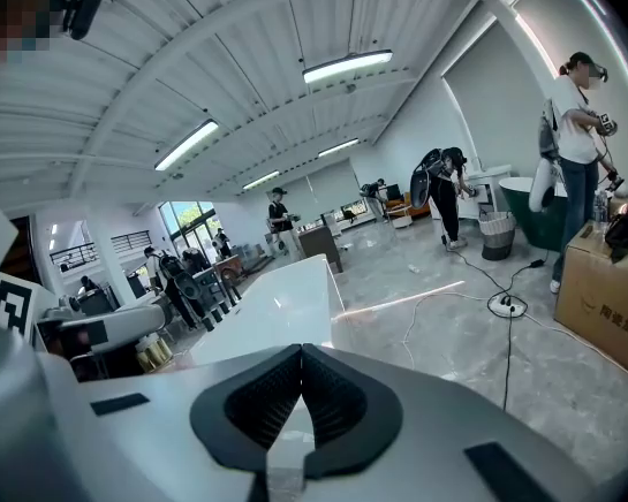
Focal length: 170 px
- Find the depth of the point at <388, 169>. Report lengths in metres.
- 5.021 m
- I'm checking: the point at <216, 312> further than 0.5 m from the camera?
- Yes
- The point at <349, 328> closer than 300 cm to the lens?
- Yes
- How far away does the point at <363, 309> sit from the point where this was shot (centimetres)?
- 152.5 cm
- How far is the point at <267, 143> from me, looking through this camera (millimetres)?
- 3517 mm
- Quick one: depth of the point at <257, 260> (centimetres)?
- 494.9 cm
